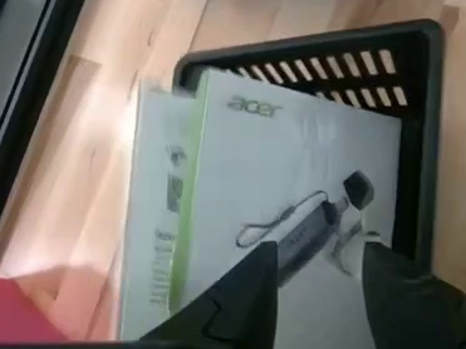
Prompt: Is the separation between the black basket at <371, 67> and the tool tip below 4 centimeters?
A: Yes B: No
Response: B

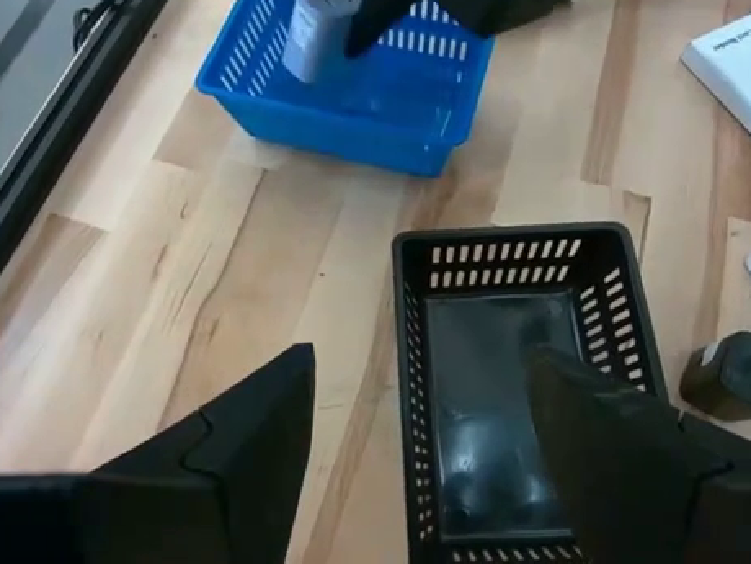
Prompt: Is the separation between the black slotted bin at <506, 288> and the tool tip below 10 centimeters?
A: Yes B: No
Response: B

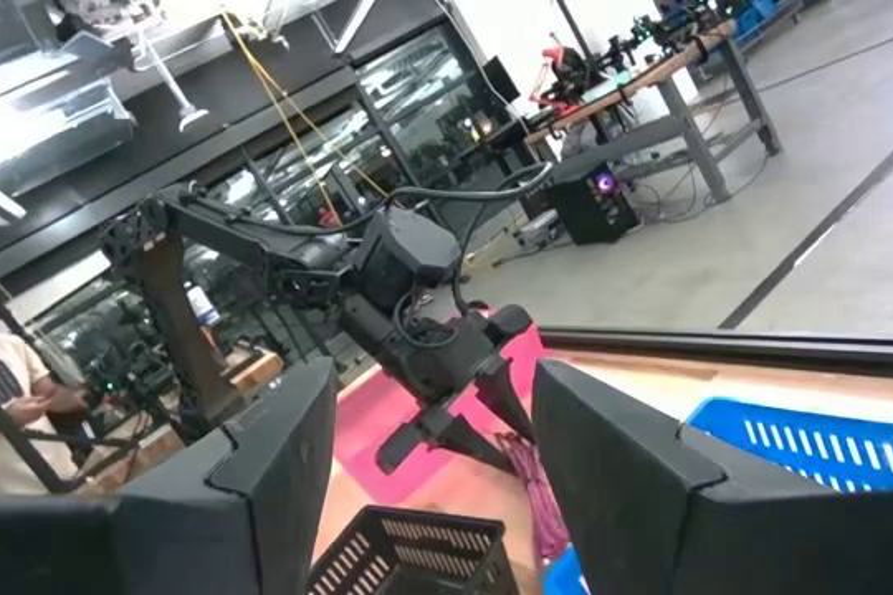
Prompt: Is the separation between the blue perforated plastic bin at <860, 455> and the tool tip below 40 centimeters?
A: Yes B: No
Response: A

